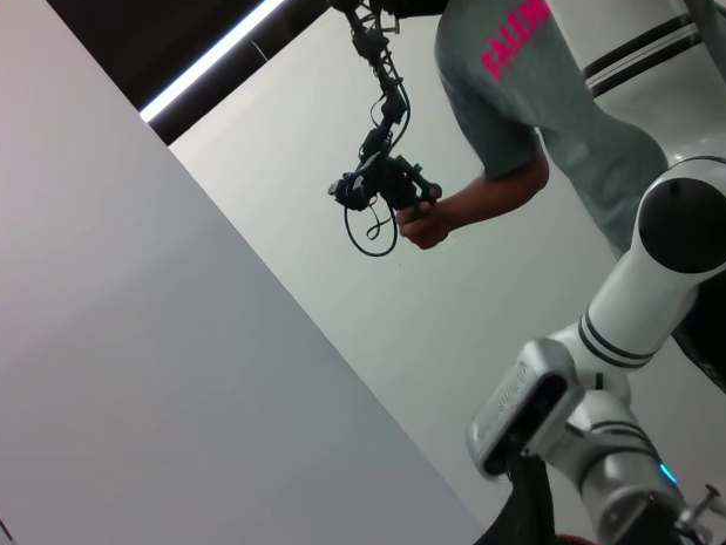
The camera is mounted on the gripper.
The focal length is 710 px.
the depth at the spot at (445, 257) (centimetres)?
261.5 centimetres or so.
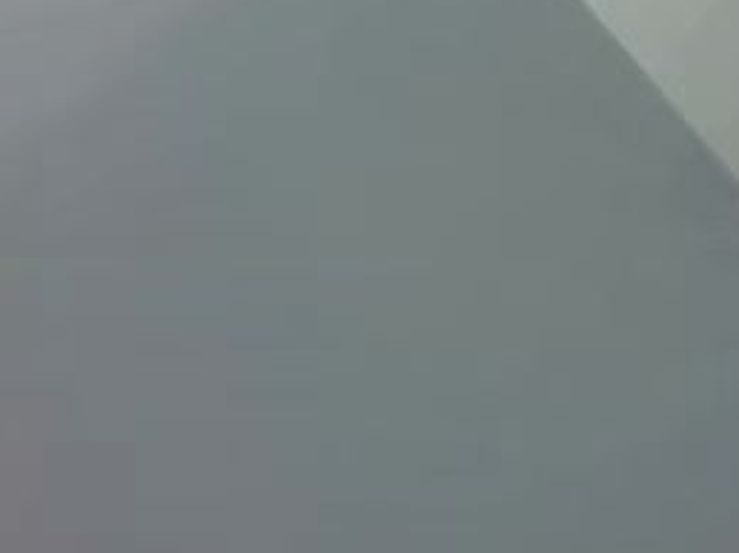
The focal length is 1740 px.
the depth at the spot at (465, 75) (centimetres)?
82.1 centimetres or so.
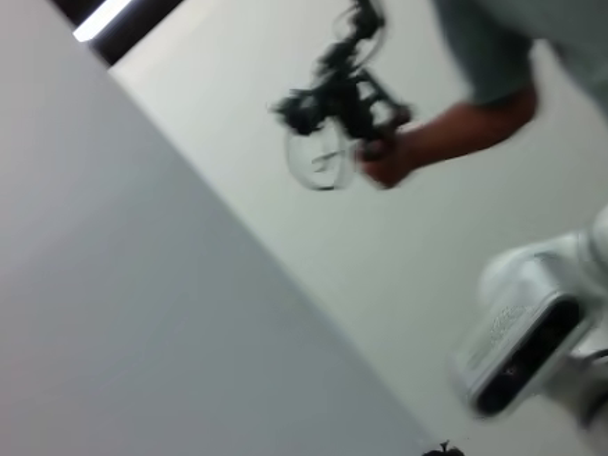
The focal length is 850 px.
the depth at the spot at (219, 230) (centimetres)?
83.9 centimetres or so.
